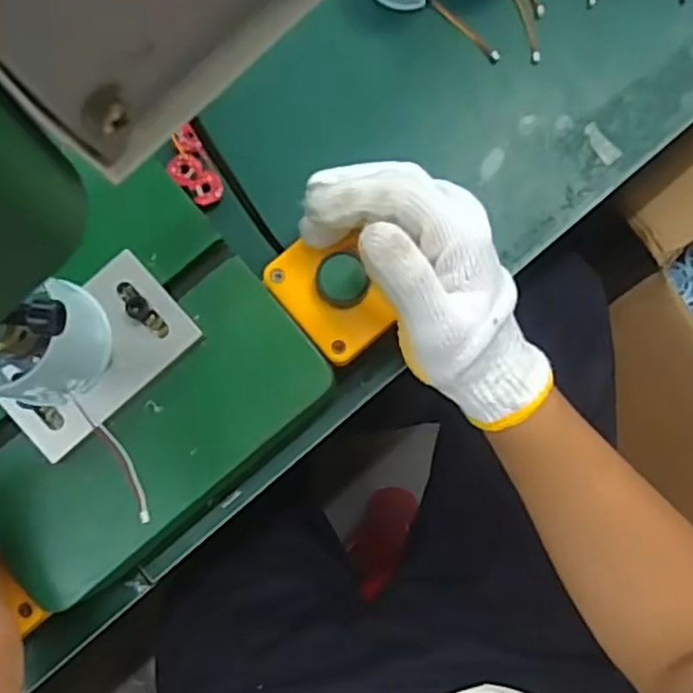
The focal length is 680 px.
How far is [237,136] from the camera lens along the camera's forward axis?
1.416 ft

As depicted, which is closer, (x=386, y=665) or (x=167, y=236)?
(x=167, y=236)

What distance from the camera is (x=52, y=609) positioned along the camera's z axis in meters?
0.345

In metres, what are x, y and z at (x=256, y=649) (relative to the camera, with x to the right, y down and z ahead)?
(-0.072, 0.243, 0.527)

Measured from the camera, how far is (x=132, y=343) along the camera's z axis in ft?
1.134

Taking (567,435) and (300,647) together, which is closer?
(567,435)

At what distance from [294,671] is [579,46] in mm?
493

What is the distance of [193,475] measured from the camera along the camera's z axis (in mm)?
348

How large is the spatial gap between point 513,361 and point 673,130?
20.7cm

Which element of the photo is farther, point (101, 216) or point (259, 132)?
point (259, 132)

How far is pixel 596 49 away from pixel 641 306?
0.352 m

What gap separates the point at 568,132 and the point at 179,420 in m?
0.301

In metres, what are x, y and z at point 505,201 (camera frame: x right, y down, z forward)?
(0.101, -0.090, 0.430)

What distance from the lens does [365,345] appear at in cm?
36.3

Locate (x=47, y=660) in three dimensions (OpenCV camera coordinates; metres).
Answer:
(-0.180, 0.191, 0.401)

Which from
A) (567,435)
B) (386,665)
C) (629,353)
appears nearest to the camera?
(567,435)

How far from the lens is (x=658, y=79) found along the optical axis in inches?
17.61

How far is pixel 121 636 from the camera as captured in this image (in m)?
1.073

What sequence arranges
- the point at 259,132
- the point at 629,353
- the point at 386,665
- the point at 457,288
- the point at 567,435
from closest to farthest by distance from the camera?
the point at 457,288 → the point at 567,435 → the point at 259,132 → the point at 386,665 → the point at 629,353

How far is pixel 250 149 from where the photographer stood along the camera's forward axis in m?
0.433

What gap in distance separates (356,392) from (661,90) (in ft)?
0.921

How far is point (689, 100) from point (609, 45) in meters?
0.063

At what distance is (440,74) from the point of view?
443 millimetres
